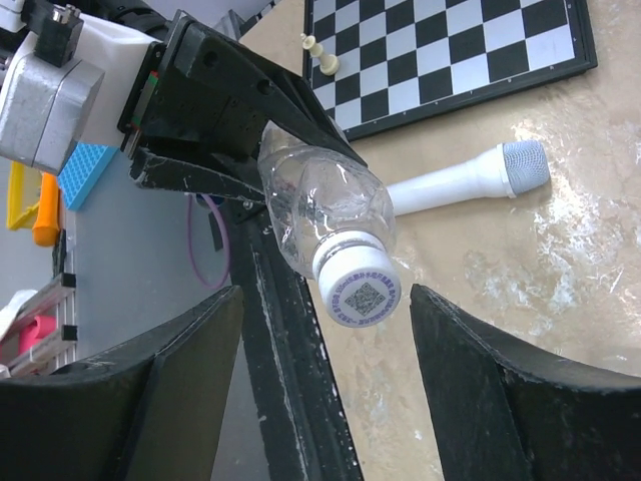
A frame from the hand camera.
depth difference (the spot at pixel column 23, row 220 farther than the spot at pixel column 612, row 276): 76.7 cm.
the spot at pixel column 201, row 151 depth: 23.8 cm.
the spot at pixel column 321, row 132 distance from the spot at pixel column 23, row 220: 119.7 cm.
point-to-point distance the spot at pixel column 612, row 276–the spot at pixel column 109, row 305: 72.0 cm.
the spot at pixel column 321, row 132 z-depth: 22.7 cm.
lens-to-spot at pixel column 559, row 454 distance: 5.8 cm.
lens-to-spot at pixel column 109, row 305 distance: 68.5 cm.
d(the spot at pixel column 312, row 231, the spot at pixel column 201, row 151): 10.8 cm.
